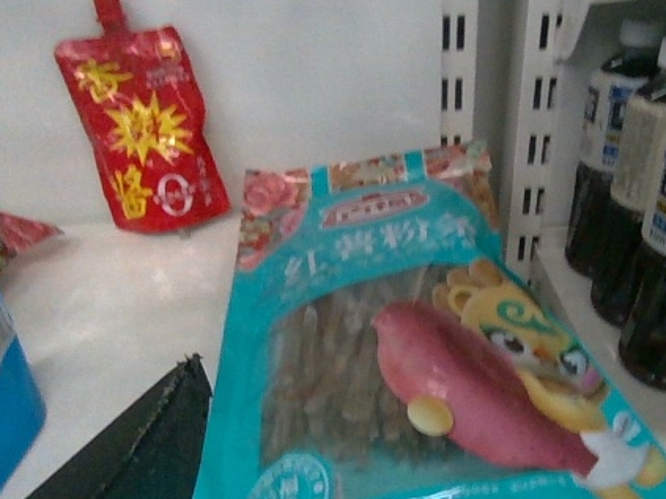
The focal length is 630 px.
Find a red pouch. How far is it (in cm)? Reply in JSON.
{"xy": [134, 92], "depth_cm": 46.7}
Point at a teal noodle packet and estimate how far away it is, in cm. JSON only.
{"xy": [418, 446], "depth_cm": 25.8}
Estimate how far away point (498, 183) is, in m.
0.59
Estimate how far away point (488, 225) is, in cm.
43.6
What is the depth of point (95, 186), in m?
0.51
